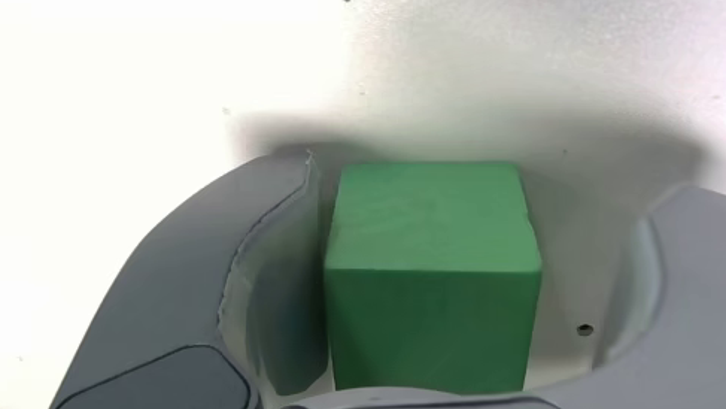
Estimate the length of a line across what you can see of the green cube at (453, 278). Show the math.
True size ≈ 3.7 cm
Edge pixels: (325, 278), (540, 278)
Size in pixels = 540 - 325 = 215 px
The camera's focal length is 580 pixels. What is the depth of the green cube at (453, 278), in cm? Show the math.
Depth = focal length · true size / size in pixels = 580 · 3.7 / 215 = 10.0 cm
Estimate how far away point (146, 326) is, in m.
0.080
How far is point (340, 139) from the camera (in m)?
0.136
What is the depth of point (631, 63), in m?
0.116
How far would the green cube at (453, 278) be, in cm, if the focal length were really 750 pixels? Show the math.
Depth = focal length · true size / size in pixels = 750 · 3.7 / 215 = 12.9 cm
